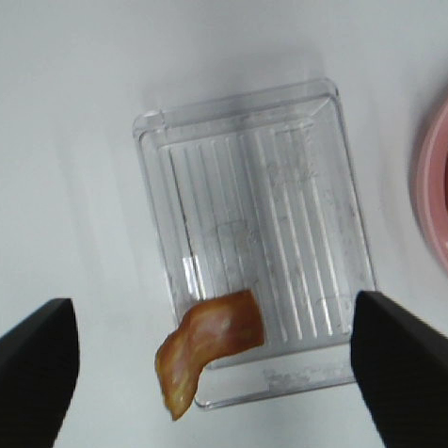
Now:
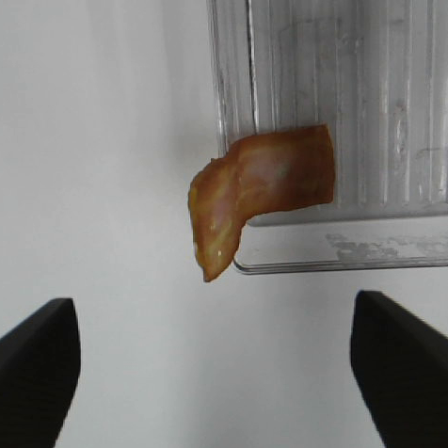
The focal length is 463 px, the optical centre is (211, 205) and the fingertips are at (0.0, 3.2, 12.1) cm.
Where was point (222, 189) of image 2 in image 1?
[178, 352]
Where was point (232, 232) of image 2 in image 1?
[189, 381]
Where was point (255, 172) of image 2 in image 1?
[205, 329]
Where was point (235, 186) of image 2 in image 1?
[189, 346]
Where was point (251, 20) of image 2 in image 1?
[188, 227]
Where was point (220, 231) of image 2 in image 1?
[180, 382]
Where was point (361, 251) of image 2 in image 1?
[285, 381]
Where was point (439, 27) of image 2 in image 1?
[310, 219]
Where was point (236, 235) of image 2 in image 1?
[194, 382]
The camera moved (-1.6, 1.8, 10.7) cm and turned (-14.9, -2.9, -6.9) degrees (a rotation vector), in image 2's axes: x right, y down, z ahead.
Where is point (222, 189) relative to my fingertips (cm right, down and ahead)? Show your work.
Match in image 1: (178, 352)
Lens distortion: small
Without the rotation = (178, 352) rotated by (14.9, 2.9, 6.9) degrees = (193, 224)
Disparity in y = 224 - 189 = 35 px
Pixels from centre = 224 - 205 = 19 px
Depth = (focal length * move down - pixels from centre * move ahead) / disparity = (463 * 1.8 - 19 * 10.7) / 35 = (833.4 - 203.3) / 35 = 630.1 / 35 = 18.0 cm
Right of the camera = (x - centre x) * depth / focal length = (222 - 211) * 18.0 / 463 = 0.4 cm
Down from the camera = (y - centre y) * depth / focal length = (189 - 205) * 18.0 / 463 = -0.6 cm
From the fingertips = (right, down, depth) - fingertips = (0.4, -0.6, 18.0) - (0.0, 3.2, 12.1) = (0.4, -3.8, 5.9) cm
Is that point where the fingertips would close? no
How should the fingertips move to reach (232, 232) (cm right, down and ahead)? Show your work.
Match in image 1: (189, 381)
Lens distortion: small
Without the rotation = (189, 381) rotated by (14.9, 2.9, 6.9) degrees = (200, 251)
Disparity in x = 200 - 232 = -32 px
Pixels from centre = 200 - 211 = -11 px
Depth = (focal length * move right - pixels from centre * move ahead) / disparity = (463 * (-1.6) - (-11) * 10.7) / (-32) = (-740.8 - (-117.7)) / (-32) = -623.1 / (-32) = 19.5 cm
Right of the camera = (x - centre x) * depth / focal length = (232 - 211) * 19.5 / 463 = 0.9 cm
Down from the camera = (y - centre y) * depth / focal length = (232 - 205) * 19.5 / 463 = 1.1 cm
From the fingertips = (right, down, depth) - fingertips = (0.9, 1.1, 19.5) - (0.0, 3.2, 12.1) = (0.9, -2.1, 7.4) cm
Is that point where the fingertips would close? no
